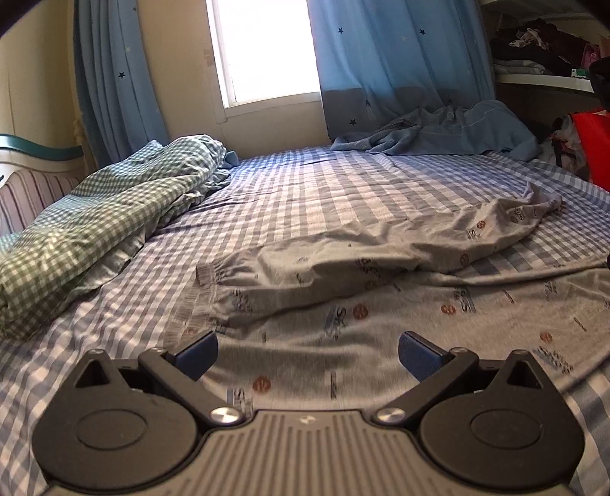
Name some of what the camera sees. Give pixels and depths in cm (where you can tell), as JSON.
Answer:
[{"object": "rolled green checked quilt", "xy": [95, 229], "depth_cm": 46.7}, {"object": "blue checked bed", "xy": [343, 191], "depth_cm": 66.5}, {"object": "blue cloth", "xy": [450, 129], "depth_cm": 107.9}, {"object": "red bag", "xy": [594, 145]}]

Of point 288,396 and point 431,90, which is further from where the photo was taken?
point 431,90

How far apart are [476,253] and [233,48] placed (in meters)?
1.47

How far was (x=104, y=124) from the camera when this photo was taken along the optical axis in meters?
1.00

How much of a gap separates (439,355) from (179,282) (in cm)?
41.4

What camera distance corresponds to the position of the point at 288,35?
1078 mm

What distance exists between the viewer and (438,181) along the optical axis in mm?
658

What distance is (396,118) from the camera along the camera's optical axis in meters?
1.20

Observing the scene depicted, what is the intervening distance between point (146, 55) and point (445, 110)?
158.0 cm

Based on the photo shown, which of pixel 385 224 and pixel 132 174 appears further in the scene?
pixel 132 174

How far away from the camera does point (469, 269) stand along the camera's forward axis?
1.085 feet

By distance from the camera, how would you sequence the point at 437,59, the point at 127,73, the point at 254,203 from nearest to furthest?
the point at 254,203
the point at 127,73
the point at 437,59

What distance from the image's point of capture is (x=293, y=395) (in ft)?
0.73

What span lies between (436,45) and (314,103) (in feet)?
2.51

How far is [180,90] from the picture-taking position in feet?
3.69

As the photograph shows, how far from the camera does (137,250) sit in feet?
1.81

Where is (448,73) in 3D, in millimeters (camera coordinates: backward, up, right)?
(-1113, 1012, 735)

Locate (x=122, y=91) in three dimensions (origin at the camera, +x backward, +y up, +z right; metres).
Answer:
(-0.961, 0.841, -0.905)
